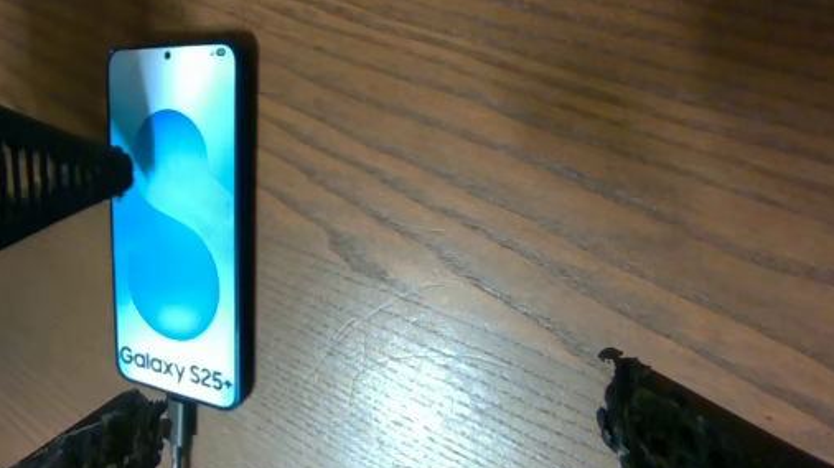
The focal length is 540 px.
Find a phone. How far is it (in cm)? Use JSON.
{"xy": [180, 84], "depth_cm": 22.4}
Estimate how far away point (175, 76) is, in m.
0.225
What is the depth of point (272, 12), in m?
0.212
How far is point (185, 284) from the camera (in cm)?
23.6
